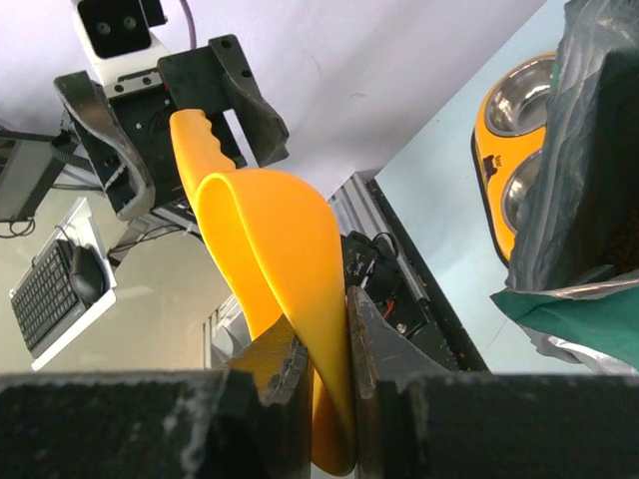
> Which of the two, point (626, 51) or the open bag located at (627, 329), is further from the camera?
point (626, 51)
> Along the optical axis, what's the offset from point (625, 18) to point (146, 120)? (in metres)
~0.142 meters
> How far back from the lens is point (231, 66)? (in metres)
~0.306 meters
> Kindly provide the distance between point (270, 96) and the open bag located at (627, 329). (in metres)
~0.732 meters
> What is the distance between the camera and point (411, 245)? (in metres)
~0.701 meters
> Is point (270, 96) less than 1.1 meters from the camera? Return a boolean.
true
